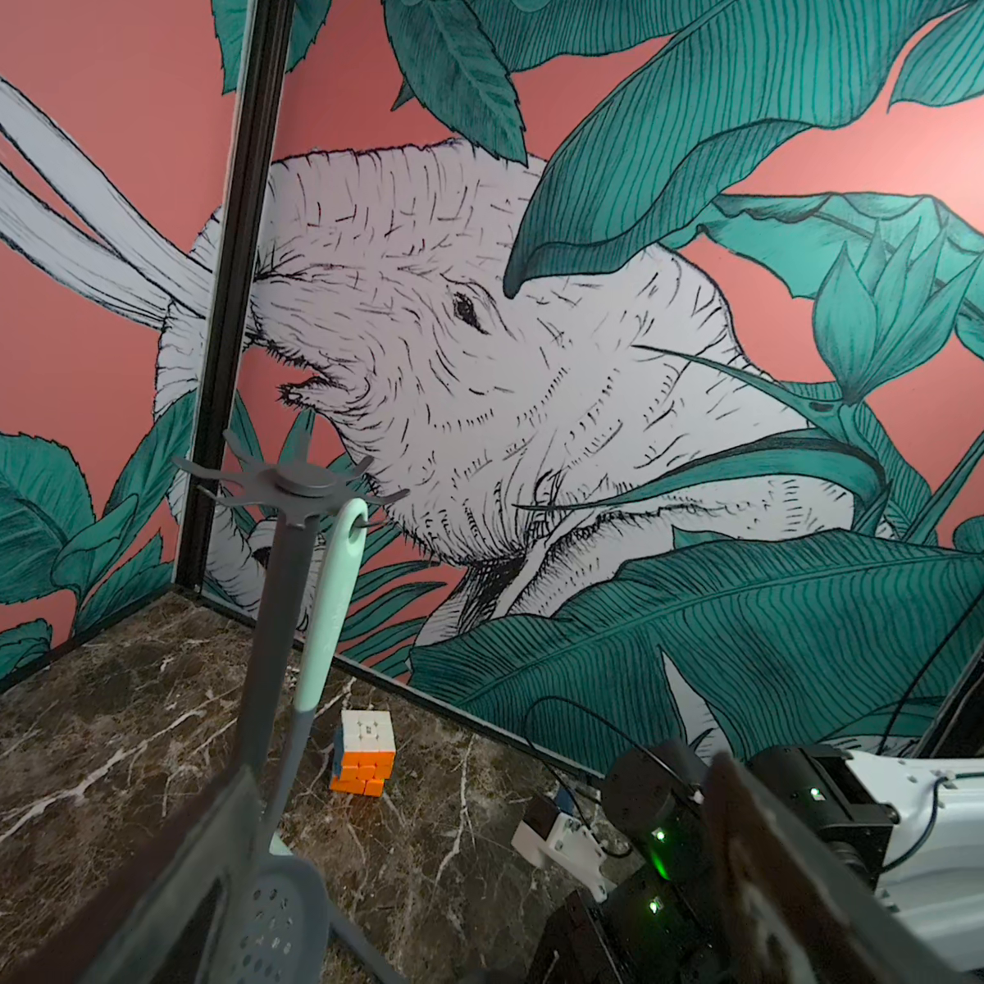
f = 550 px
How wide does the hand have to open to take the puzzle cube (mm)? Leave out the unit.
63

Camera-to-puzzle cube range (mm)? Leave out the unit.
575

